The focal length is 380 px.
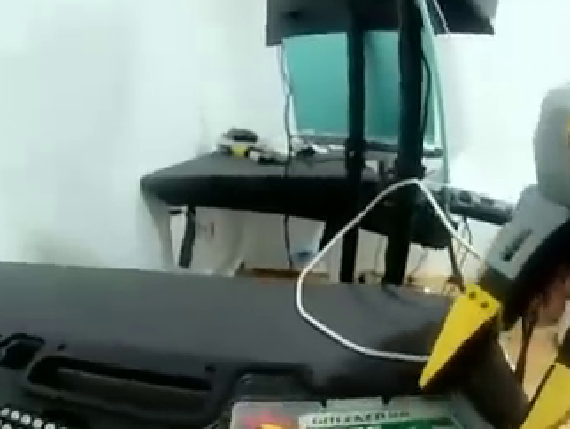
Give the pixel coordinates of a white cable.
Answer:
(330, 332)

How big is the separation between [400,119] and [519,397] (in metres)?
0.449

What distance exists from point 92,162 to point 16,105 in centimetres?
27.8

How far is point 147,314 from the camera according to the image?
0.271 metres

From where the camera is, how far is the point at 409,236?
1.916 feet

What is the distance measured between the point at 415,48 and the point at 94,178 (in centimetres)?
73.6

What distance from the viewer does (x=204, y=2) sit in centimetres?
132.0

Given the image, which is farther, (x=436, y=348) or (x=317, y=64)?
(x=317, y=64)

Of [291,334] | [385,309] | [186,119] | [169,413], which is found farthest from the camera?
[186,119]

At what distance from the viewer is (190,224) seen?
3.812 ft

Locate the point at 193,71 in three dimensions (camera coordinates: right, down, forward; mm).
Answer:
(-317, -538, 1299)

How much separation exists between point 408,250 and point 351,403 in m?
0.472

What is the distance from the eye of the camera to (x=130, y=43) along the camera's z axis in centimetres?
90.0

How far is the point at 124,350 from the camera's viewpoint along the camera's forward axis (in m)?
0.184

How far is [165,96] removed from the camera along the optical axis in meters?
1.125

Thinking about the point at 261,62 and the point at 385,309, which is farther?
the point at 261,62

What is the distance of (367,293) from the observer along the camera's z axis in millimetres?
341

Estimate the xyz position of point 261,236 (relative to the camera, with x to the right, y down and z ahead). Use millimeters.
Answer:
(-136, 125, 2139)

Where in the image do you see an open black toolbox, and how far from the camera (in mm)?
(84, 385), 157 mm
